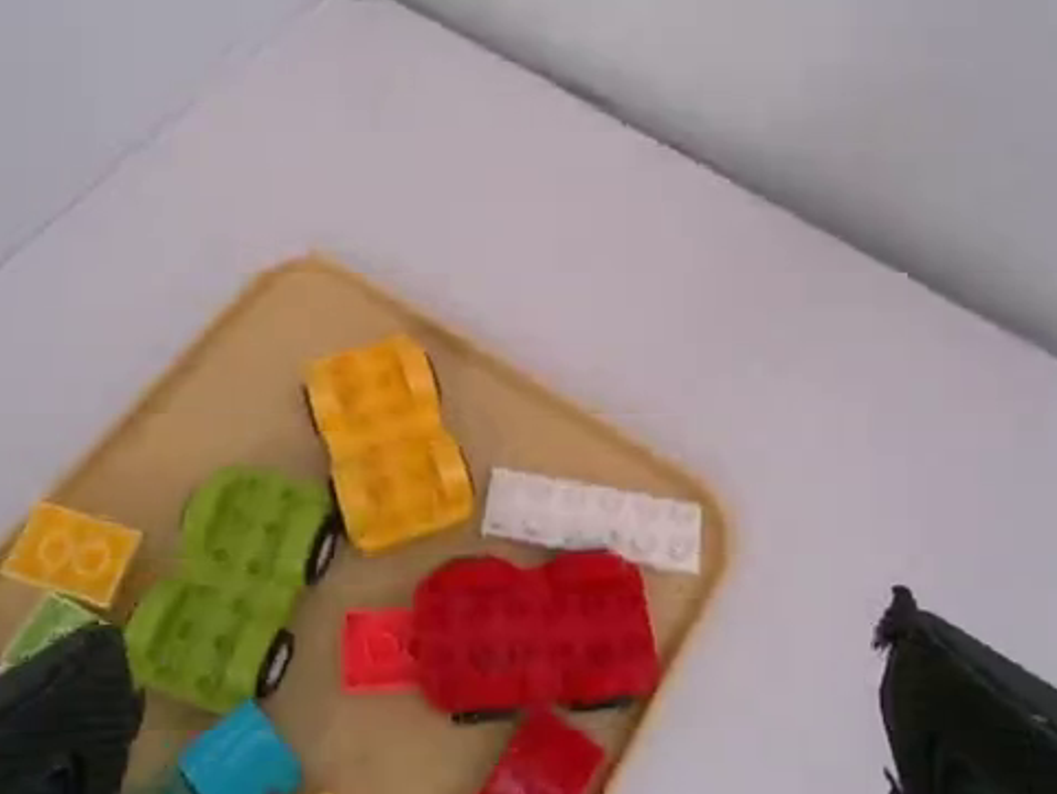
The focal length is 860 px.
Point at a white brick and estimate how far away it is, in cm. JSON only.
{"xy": [594, 520], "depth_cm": 38.1}
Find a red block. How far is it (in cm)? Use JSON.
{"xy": [526, 790], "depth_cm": 31.8}
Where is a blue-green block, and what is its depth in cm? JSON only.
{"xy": [240, 764], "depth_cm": 31.0}
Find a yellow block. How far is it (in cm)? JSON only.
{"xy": [69, 550], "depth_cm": 35.1}
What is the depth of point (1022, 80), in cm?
38.2
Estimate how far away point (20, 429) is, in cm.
40.4
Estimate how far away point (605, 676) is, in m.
0.331
